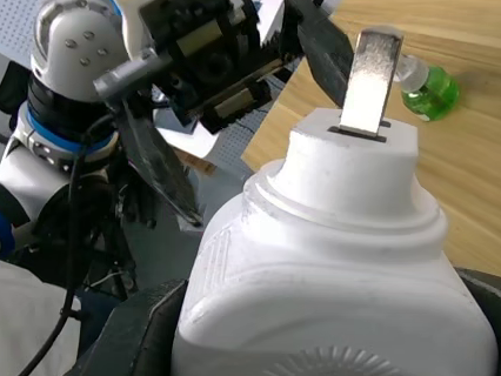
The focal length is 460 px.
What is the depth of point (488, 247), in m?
0.34
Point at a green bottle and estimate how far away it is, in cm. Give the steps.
Location: (428, 87)
Endpoints: (405, 104), (441, 68)
Size in pixels = √((441 − 405)² + (104 − 68)²) = 51 px
True size ≈ 4.2 cm
Depth = focal length × true size / size in pixels = 460 × 4.2 / 51 = 37.9 cm
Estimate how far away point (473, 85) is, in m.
0.41
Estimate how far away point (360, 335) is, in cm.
7.0
